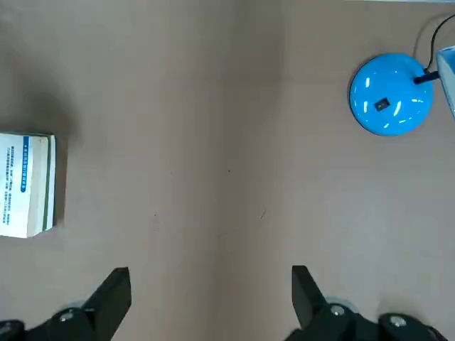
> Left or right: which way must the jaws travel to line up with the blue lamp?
For the blue lamp, it's right.
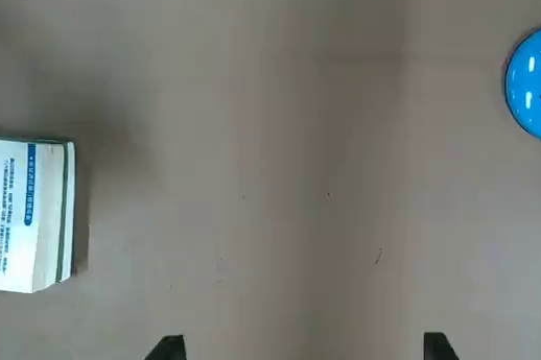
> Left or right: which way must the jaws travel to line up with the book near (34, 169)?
For the book, it's left.
